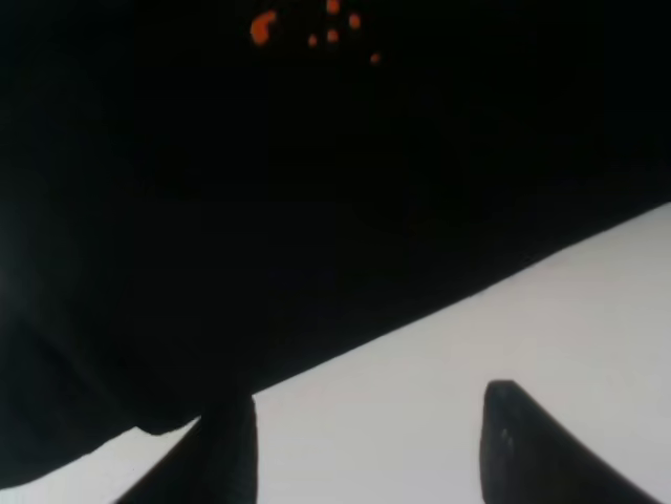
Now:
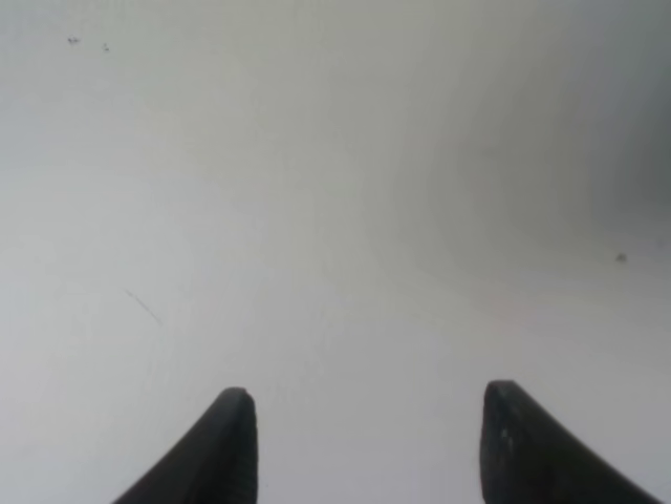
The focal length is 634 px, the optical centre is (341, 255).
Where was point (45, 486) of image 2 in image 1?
out of view
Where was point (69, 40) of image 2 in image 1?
out of view
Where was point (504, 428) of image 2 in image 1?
on the gripper
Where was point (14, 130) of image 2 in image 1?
out of view
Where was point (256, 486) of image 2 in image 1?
on the gripper
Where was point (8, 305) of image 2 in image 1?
out of view
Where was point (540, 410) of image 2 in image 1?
on the gripper
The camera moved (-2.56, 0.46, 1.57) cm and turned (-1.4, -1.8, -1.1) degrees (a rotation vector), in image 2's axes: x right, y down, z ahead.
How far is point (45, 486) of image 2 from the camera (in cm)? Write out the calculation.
Match in image 1: out of view, so can't triangulate
Depth by eye ≈ 22.6 cm
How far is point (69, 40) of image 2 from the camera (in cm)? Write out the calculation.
Match in image 1: out of view, so can't triangulate
Depth by eye ≈ 17.4 cm
